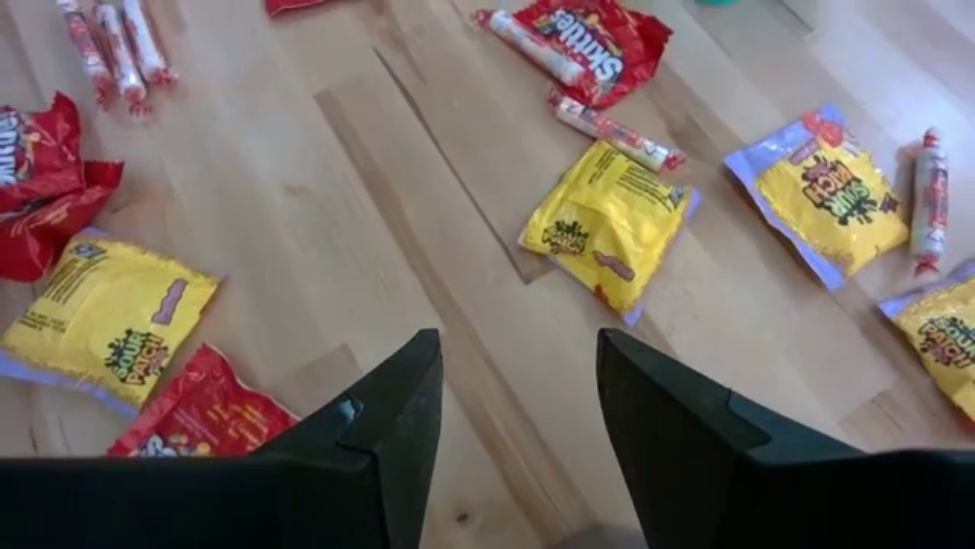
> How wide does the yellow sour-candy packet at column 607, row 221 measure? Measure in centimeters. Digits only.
6.2
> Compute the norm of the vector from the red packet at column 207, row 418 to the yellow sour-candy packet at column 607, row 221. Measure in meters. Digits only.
0.200
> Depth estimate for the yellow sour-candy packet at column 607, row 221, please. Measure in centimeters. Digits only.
23.3
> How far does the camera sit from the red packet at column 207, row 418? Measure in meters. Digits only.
0.216
